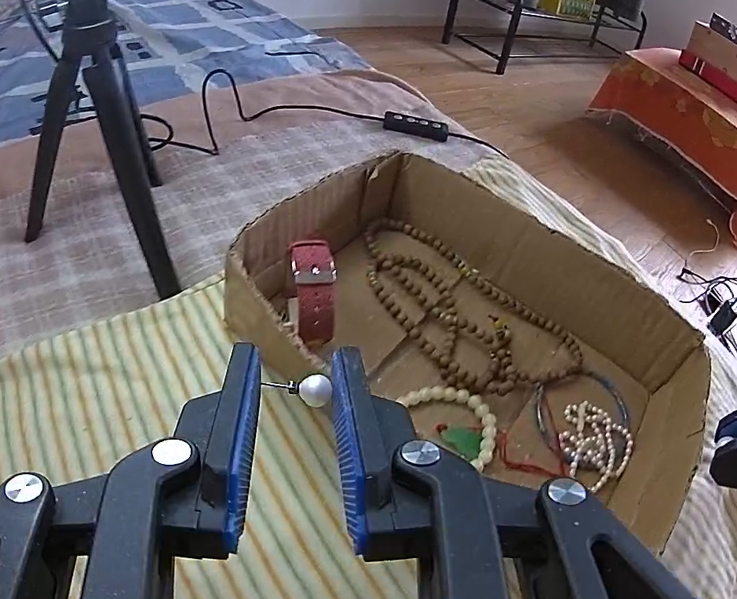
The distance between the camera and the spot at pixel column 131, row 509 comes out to 63 millimeters.
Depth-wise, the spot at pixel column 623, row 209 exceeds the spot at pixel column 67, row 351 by 926 millimeters.
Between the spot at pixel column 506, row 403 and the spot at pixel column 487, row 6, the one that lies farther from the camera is the spot at pixel column 487, row 6.
